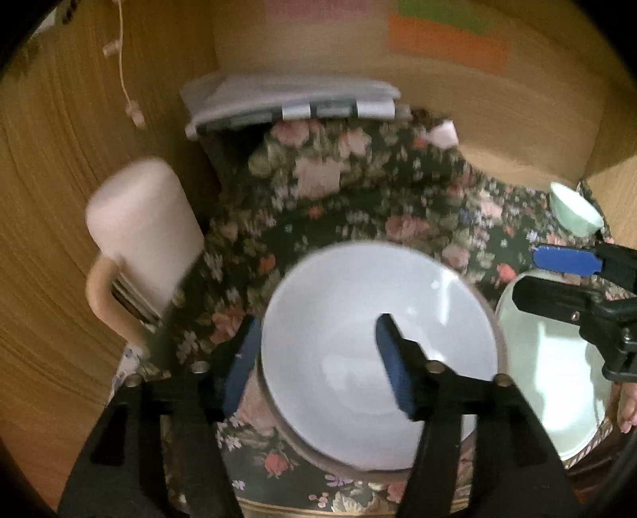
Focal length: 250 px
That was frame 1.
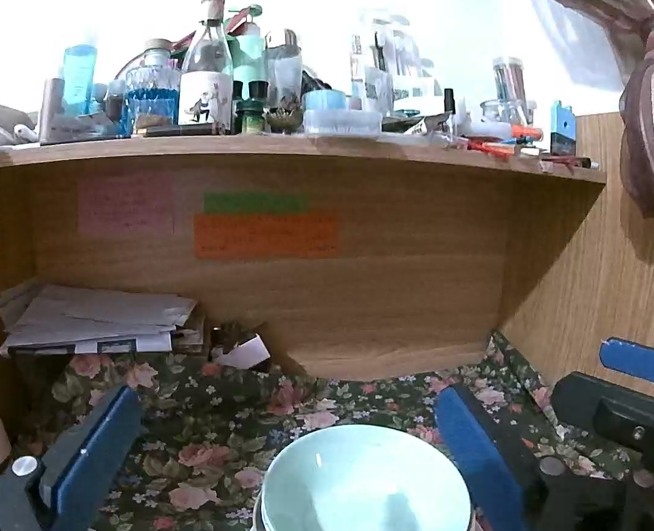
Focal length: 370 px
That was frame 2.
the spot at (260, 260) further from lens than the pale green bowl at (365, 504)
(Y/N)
Y

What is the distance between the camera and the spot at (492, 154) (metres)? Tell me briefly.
Roughly 0.333 m.

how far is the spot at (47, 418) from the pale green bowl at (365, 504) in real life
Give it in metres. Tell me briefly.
About 0.357 m, straight-line.

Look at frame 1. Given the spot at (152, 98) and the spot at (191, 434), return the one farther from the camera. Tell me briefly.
The spot at (152, 98), it's more distant.

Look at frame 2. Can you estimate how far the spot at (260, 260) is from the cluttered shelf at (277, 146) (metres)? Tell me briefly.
Best guess: 0.255 m.

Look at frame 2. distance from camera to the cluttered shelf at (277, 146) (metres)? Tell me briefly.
I'd say 0.287 m.

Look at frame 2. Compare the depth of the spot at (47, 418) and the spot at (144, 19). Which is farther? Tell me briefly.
The farther one is the spot at (144, 19).

